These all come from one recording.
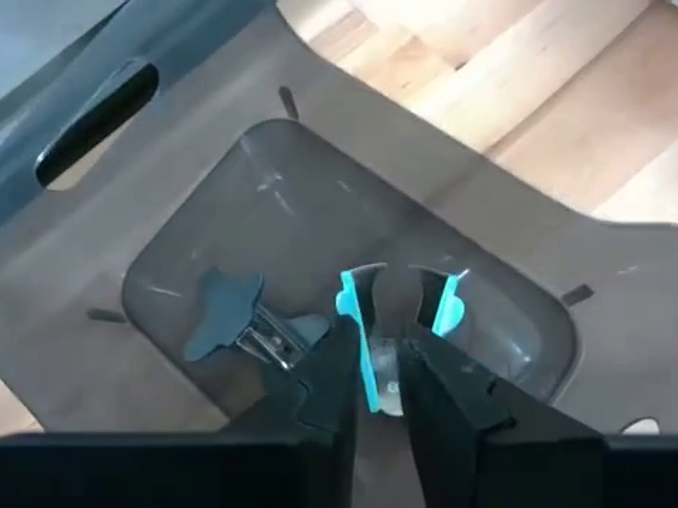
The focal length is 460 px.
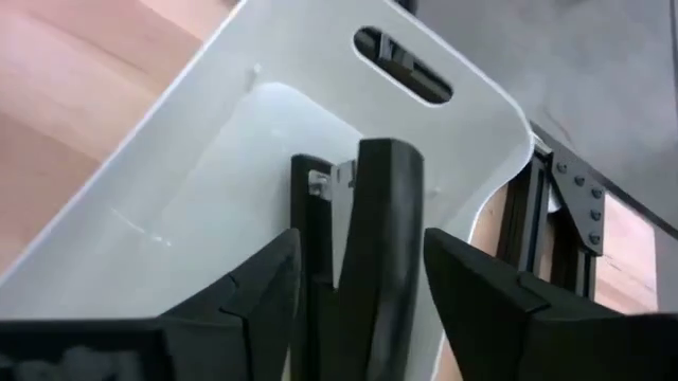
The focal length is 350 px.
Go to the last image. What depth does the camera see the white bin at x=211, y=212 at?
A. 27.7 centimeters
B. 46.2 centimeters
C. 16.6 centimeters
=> C.
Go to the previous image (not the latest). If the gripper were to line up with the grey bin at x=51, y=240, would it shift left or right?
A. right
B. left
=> B.
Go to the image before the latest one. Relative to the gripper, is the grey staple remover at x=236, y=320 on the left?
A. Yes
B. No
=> A.
